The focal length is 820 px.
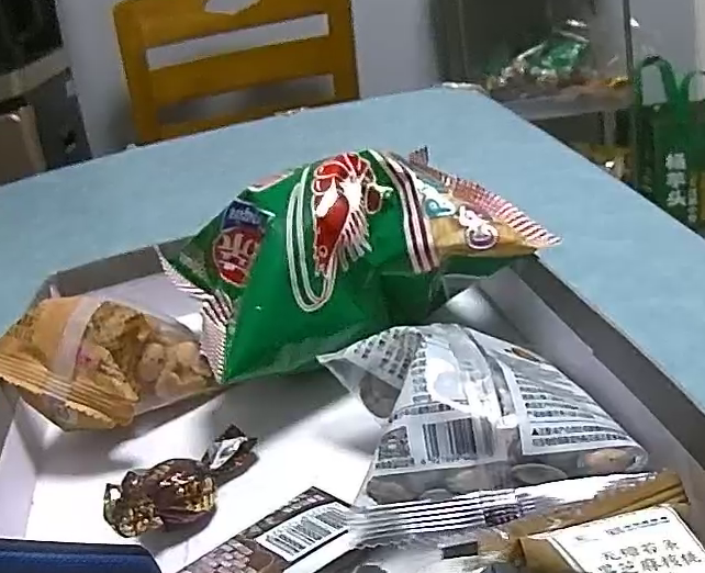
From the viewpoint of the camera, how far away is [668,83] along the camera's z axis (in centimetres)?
161.5

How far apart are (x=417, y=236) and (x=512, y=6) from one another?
1351 mm

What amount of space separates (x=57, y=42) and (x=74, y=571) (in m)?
1.495

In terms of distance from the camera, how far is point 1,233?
59.9cm

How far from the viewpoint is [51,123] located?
1.357m

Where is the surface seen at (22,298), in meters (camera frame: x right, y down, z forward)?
(-0.194, 0.003, 0.452)

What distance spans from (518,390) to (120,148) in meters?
1.532

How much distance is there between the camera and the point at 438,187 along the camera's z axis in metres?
0.282

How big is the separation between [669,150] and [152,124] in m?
1.009

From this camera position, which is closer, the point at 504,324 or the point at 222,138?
the point at 504,324

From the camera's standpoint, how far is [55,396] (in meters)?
0.258

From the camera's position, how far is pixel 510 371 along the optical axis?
0.217 m

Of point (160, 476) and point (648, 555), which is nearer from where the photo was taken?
point (648, 555)

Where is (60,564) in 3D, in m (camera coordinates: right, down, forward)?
(-0.067, 0.061, 0.168)

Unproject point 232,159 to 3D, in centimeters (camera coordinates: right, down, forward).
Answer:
(-9.6, -10.1, 64.0)

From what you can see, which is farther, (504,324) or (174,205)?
(174,205)

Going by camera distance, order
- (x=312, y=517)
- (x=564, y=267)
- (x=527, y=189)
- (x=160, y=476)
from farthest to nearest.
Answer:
(x=527, y=189) > (x=564, y=267) > (x=160, y=476) > (x=312, y=517)

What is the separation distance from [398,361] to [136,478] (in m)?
0.085

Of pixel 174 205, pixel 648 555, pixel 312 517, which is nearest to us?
pixel 648 555

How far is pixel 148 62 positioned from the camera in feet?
4.807

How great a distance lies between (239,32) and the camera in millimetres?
1502

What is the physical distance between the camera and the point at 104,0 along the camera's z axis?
58.87 inches

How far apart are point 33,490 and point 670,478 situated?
0.206 meters
